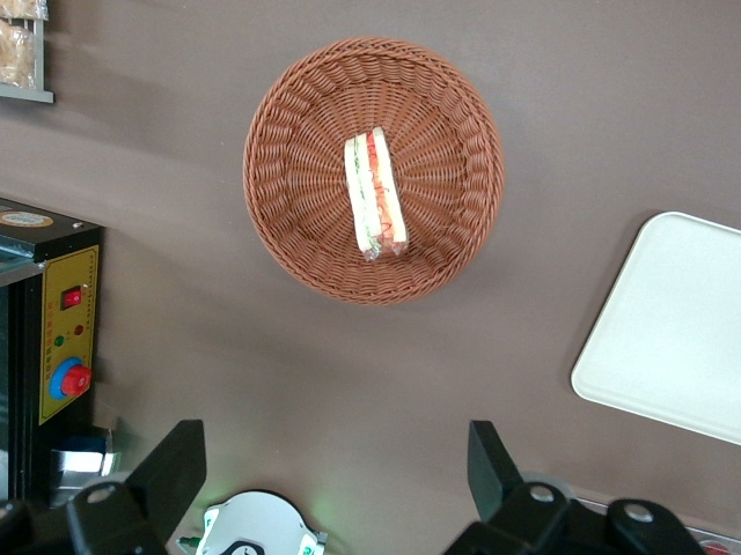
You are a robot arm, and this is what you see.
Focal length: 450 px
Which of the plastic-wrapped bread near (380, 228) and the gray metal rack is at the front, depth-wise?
The plastic-wrapped bread is closest.
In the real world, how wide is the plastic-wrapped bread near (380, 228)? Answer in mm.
About 49 mm.
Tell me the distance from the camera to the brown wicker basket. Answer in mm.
Its depth is about 523 mm.
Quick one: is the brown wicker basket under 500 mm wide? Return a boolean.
true
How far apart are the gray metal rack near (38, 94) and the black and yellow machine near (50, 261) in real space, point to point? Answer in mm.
About 209 mm.
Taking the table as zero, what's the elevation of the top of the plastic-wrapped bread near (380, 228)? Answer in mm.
Its top is 132 mm up.
